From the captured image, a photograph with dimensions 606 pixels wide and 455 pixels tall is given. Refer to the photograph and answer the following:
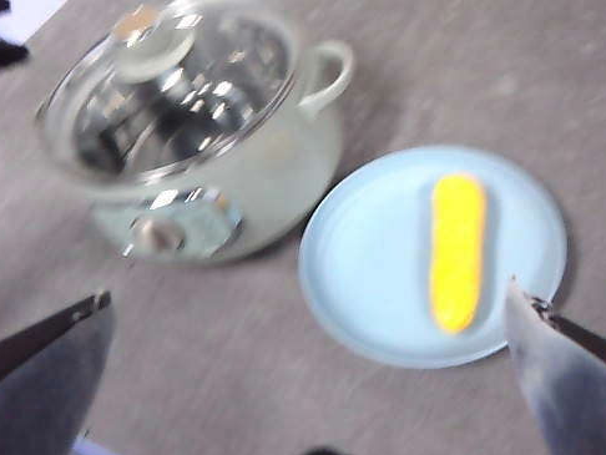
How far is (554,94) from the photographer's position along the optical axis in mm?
506

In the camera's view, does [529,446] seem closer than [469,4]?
Yes

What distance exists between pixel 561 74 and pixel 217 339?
0.394 metres

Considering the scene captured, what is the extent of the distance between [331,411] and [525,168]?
0.255m

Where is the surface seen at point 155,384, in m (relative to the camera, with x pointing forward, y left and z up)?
(0.461, 0.118, -0.125)

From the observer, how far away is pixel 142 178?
0.409 m

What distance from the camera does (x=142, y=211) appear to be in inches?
16.60

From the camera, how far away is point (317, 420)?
40.4 cm

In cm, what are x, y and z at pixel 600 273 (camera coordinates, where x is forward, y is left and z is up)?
(40.1, -21.2, -3.3)

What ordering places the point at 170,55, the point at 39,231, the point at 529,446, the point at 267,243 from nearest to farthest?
the point at 529,446 < the point at 170,55 < the point at 267,243 < the point at 39,231

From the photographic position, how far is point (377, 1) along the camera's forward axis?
0.673 meters

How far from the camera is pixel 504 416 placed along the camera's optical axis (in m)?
0.368

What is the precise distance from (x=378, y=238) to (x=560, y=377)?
14.25 inches

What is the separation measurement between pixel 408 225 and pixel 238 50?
23.3cm

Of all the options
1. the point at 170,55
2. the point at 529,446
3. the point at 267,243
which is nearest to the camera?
the point at 529,446

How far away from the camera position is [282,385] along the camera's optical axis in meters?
0.427

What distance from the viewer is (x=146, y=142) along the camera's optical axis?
0.538 m

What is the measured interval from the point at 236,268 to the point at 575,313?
10.75 inches

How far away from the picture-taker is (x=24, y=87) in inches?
31.89

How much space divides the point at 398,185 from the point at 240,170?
0.497 feet

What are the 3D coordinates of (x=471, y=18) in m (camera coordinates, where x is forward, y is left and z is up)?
(0.602, -0.185, 0.229)

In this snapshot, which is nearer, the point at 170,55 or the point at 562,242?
the point at 562,242

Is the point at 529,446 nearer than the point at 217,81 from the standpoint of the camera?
Yes
